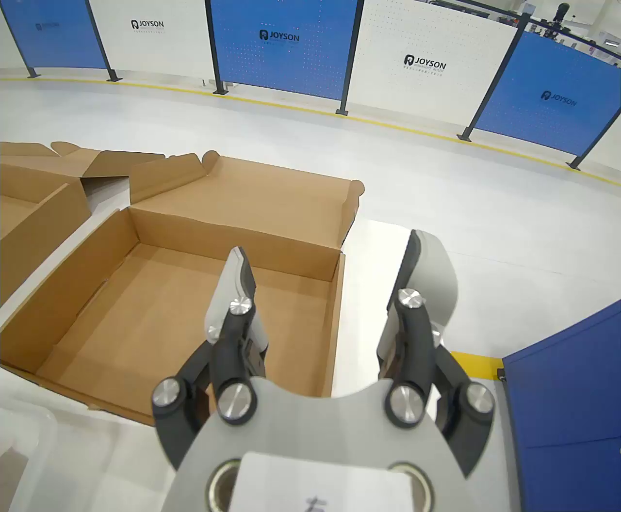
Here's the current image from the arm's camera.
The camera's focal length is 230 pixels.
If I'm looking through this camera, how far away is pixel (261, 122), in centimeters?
236.5

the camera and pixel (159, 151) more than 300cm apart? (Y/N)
N

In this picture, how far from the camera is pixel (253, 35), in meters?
2.334

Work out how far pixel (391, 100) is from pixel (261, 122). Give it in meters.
1.488

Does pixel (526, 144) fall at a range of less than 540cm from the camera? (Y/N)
Y

